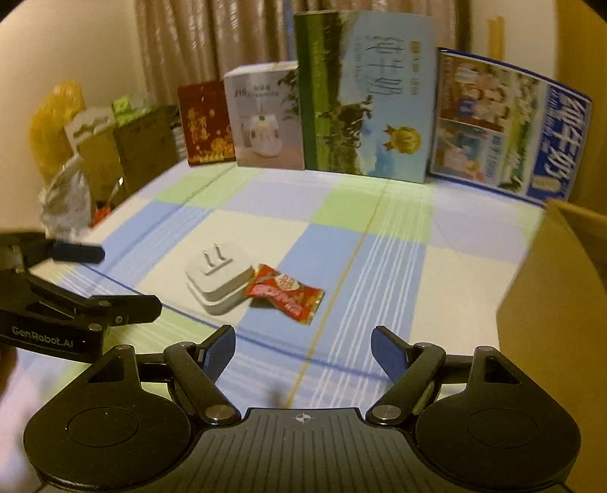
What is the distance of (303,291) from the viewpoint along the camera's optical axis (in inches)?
10.15

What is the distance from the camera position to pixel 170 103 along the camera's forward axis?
1.486 m

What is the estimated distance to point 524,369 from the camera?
14.6cm

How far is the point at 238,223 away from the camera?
368mm

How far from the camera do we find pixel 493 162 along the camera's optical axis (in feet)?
1.207

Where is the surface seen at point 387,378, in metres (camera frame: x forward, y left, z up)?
(0.198, -0.066, -0.089)

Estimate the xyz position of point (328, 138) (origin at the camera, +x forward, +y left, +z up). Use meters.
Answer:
(0.422, -0.042, 0.196)

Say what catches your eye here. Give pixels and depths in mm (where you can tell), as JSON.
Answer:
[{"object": "brown cardboard box", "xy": [558, 303]}, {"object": "adapter", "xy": [218, 283], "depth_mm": 248}, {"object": "small red crinkly snack packet", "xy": [286, 292], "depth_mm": 250}]

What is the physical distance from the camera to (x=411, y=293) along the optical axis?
25.9 cm

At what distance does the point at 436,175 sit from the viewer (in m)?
0.432

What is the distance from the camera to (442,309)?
0.789ft

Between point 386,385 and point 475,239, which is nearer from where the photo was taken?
point 386,385

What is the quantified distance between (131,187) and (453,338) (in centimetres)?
116.9

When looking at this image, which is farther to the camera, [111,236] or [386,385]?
[111,236]

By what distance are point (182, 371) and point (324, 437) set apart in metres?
0.046

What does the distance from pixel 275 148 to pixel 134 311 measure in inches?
15.09

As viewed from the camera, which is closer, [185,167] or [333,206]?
[333,206]

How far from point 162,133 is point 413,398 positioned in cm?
139.6
